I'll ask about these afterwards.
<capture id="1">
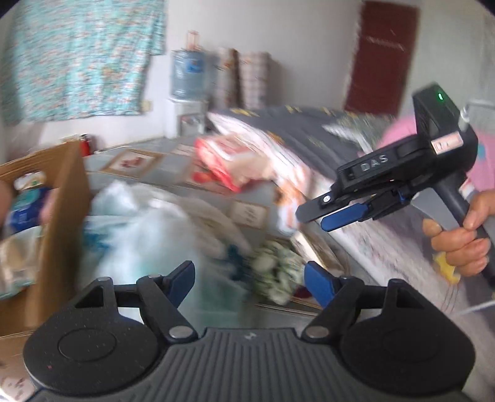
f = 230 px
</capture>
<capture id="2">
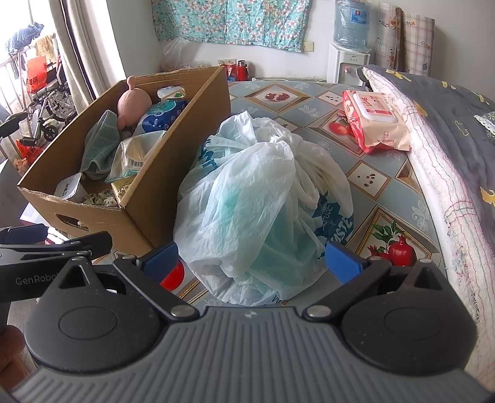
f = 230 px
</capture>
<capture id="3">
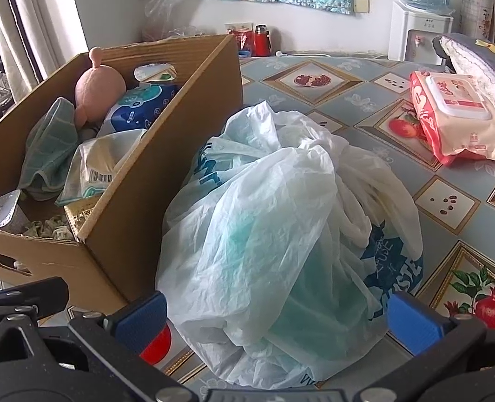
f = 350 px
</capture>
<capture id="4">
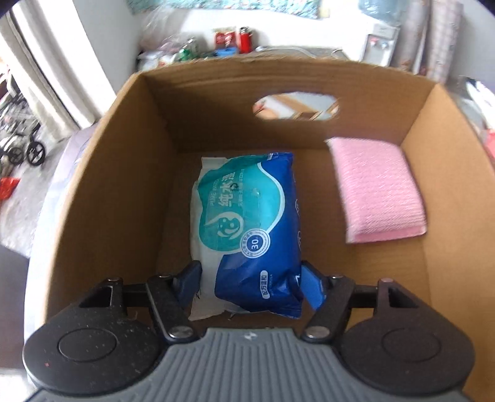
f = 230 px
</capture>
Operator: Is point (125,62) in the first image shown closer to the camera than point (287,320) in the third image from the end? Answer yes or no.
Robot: No.
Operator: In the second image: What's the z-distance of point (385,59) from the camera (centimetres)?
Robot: 137.9cm.
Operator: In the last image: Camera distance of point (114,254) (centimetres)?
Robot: 13.9cm.
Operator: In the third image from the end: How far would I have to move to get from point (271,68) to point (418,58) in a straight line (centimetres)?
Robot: 142.8cm.
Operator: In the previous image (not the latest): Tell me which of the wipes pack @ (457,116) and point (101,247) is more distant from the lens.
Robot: The wipes pack @ (457,116).
